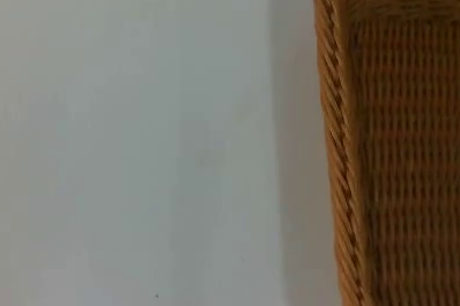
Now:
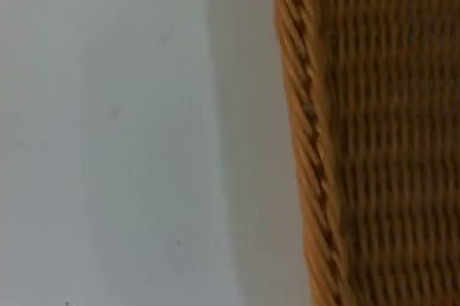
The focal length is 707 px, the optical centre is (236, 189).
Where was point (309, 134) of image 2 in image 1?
[341, 169]
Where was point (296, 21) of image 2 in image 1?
[335, 96]
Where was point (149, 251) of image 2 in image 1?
[219, 262]
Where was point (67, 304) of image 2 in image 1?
[156, 295]
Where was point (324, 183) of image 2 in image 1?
[351, 202]
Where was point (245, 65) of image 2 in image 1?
[299, 137]
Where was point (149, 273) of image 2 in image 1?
[218, 278]
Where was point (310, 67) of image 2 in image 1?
[344, 126]
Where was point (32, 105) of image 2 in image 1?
[143, 155]
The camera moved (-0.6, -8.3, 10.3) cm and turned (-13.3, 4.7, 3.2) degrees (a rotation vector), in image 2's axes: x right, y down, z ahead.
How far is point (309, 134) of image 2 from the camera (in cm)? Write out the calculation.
Same point in image 1: (341, 169)
Lens distortion: small
Corrected for the turn = (341, 169) rotated by (13.3, -4.7, -3.2) degrees = (279, -3)
Shift in y = -3 - 134 = -137 px
Pixels from centre = -3 - 189 = -192 px
Depth = (focal length × move down - pixels from centre × move ahead) / shift = (707 × (-8.3) - (-192) × 10.3) / (-137) = (-5868.1 - (-1977.6)) / (-137) = -3890.5 / (-137) = 28.4 cm
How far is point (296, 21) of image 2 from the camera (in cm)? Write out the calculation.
Same point in image 1: (335, 96)
Lens distortion: small
Corrected for the turn = (335, 96) rotated by (13.3, -4.7, -3.2) degrees = (270, -82)
Shift in y = -82 - 21 = -103 px
Pixels from centre = -82 - 189 = -271 px
Depth = (focal length × move down - pixels from centre × move ahead) / shift = (707 × (-8.3) - (-271) × 10.3) / (-103) = (-5868.1 - (-2791.3)) / (-103) = -3076.8 / (-103) = 29.9 cm
